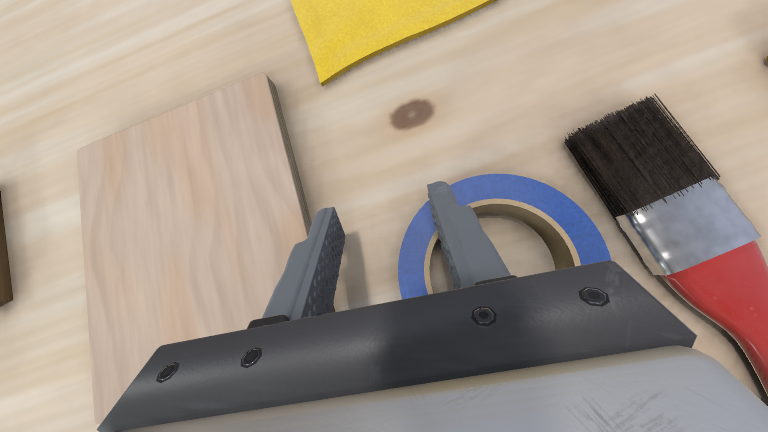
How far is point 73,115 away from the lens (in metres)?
0.26

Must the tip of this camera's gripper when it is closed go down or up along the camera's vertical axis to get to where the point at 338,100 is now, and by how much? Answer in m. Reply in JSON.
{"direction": "up", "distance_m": 0.087}

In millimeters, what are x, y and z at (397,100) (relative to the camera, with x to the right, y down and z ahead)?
(10, -86, 213)

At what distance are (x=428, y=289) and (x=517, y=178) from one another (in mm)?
81

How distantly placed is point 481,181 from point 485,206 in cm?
1.5

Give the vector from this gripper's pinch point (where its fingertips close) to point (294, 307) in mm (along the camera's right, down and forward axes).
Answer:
(-29, 32, -61)

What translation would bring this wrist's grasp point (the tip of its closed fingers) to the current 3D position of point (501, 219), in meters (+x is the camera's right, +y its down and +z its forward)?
(0.076, 0.005, 0.032)

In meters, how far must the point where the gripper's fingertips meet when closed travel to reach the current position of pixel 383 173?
0.06

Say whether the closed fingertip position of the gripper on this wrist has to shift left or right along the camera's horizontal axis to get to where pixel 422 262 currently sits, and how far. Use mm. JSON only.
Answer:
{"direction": "right", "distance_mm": 22}

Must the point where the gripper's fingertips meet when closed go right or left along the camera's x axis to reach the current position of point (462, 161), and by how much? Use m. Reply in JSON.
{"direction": "right", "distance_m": 0.054}

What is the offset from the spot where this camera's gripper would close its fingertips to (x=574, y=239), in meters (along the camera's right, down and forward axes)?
(0.102, 0.015, 0.000)

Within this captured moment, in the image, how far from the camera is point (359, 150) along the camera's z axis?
21.0 cm

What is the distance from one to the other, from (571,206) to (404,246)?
94 millimetres

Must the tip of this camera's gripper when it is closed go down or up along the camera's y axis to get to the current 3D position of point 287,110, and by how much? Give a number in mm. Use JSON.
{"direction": "up", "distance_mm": 81}

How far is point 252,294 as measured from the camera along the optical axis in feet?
0.61

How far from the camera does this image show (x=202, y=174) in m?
0.21

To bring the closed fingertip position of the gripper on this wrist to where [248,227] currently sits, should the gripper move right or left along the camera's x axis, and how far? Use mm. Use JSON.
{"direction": "left", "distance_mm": 93}

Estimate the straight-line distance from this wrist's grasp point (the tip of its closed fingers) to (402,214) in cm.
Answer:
4.5

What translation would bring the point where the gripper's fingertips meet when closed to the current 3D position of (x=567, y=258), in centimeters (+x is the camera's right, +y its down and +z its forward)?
(10.1, 2.6, 0.5)

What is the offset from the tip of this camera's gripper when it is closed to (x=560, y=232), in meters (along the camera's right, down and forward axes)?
(0.096, 0.011, 0.002)
